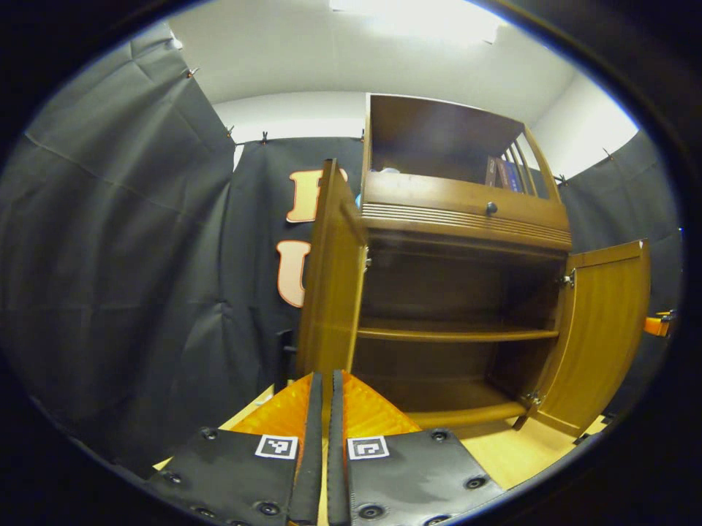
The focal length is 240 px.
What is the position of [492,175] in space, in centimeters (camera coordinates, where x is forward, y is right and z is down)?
(65.1, 49.9, -34.0)

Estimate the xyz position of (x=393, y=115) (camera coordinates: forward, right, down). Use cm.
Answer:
(69.9, 17.7, -62.3)

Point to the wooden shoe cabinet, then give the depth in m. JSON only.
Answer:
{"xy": [466, 212], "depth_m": 0.461}

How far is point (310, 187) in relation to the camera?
100.0 centimetres

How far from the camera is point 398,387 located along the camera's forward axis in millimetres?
663

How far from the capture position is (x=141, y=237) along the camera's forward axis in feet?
1.650

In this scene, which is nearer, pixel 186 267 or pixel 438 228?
pixel 438 228

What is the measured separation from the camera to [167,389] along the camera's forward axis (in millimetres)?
539

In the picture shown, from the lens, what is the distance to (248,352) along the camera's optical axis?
0.951 m

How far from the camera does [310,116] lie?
1809 millimetres

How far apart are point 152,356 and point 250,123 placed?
2.403 m

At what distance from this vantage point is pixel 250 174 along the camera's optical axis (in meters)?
1.059

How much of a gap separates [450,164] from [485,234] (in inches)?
24.01

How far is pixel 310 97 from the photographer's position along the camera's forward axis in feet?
5.971

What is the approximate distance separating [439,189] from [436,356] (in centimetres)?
61.9

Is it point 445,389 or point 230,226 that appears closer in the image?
point 445,389

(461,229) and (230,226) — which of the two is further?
(230,226)

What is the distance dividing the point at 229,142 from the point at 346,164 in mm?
654
